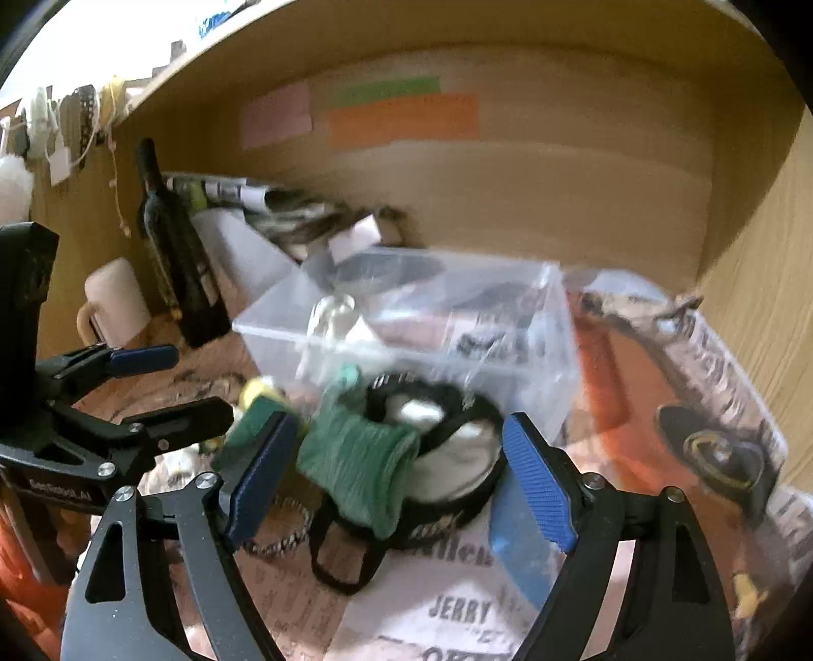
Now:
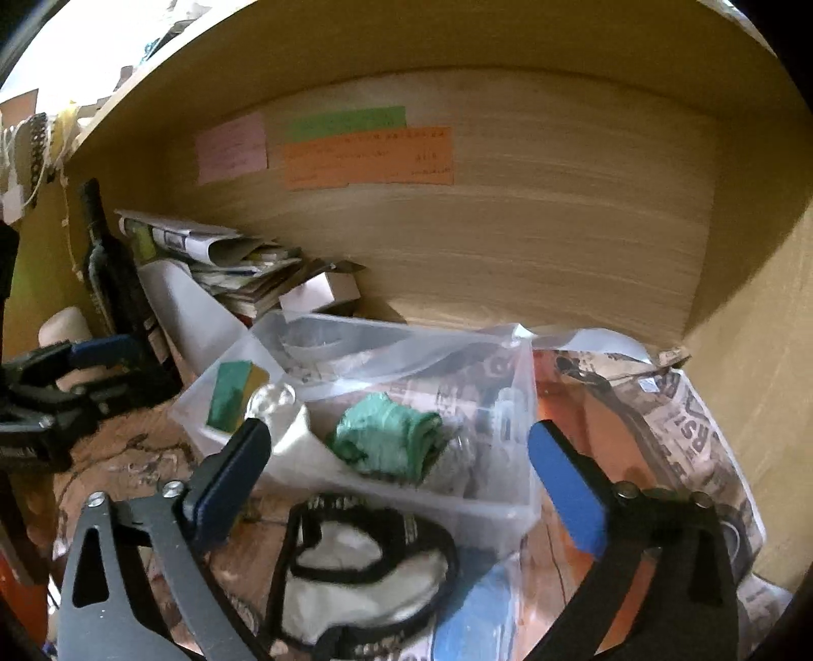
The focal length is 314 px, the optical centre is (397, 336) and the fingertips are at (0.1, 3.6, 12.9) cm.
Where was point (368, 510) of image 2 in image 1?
[428, 384]
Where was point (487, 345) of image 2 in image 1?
[519, 285]
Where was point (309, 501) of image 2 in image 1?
[374, 381]
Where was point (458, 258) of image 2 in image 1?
[489, 204]
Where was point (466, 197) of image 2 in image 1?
[493, 152]
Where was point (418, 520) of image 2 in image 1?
[474, 391]
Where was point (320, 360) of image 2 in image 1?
[367, 293]
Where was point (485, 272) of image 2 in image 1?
[512, 218]
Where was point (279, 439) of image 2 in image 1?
[341, 338]
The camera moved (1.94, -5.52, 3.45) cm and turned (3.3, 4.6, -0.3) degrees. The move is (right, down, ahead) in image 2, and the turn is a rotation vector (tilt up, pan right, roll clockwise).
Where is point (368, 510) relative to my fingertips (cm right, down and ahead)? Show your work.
In image 1: (428, 384)
Lens distortion: too large to triangulate
Depth by eye ≈ 14.7 cm
Right of the camera ≈ -1.5 cm
Down from the camera ≈ 9.2 cm
Offset = (right, down, depth) - fingertips = (-1.5, 9.2, 14.7) - (0.1, 3.6, 12.9) = (-1.6, 5.6, 1.8) cm
Between the fingers? no
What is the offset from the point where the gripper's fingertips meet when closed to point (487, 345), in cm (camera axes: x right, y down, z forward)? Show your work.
In image 1: (519, 285)
Lens distortion: too large to triangulate
Depth by eye ≈ 26.1 cm
Right of the camera ≈ 7.7 cm
Down from the camera ≈ 0.8 cm
Offset = (right, down, depth) - fingertips = (7.7, 0.8, 26.1) - (0.1, 3.6, 12.9) = (7.6, -2.8, 13.2) cm
Between the fingers? no
